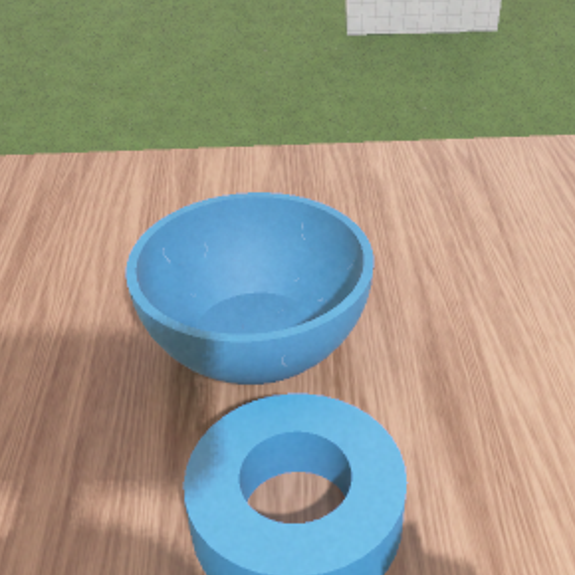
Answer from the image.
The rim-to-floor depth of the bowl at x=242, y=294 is 0.035 m.
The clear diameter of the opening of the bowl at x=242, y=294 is 0.079 m.
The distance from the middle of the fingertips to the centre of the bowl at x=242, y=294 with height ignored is 0.154 m.
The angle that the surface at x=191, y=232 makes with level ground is 79 degrees.
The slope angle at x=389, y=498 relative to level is 0 degrees.
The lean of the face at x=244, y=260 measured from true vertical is 34 degrees.
